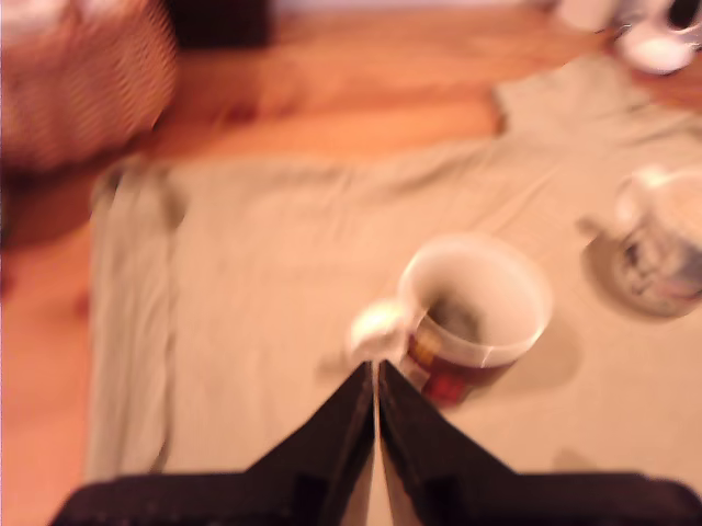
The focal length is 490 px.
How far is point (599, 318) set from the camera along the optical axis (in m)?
0.370

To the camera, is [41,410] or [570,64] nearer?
[41,410]

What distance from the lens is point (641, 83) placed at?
601 millimetres

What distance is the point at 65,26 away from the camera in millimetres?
340

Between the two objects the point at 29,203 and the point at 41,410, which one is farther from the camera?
the point at 29,203

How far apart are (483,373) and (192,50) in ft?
1.587

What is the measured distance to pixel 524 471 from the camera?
294 mm

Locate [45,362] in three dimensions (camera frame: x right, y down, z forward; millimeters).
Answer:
(-193, 59, 311)

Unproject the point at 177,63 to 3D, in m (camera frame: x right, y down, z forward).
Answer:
(-0.191, -0.221, 0.537)

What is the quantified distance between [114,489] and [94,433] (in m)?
0.258

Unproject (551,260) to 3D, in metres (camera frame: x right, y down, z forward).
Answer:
(0.159, -0.006, 0.402)

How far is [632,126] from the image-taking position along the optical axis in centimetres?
52.6

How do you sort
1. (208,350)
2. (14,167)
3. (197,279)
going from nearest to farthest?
(208,350)
(197,279)
(14,167)

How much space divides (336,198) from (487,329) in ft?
0.563

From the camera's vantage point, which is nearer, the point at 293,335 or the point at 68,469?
the point at 68,469

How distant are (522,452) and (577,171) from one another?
0.290m

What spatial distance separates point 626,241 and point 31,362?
1.402ft

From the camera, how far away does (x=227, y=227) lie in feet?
1.273

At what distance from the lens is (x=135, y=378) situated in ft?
0.984

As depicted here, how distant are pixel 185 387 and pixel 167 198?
0.164 m

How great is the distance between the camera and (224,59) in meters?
0.550

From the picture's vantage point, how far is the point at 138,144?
44.5 centimetres

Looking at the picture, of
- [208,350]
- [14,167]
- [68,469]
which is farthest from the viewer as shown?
[14,167]
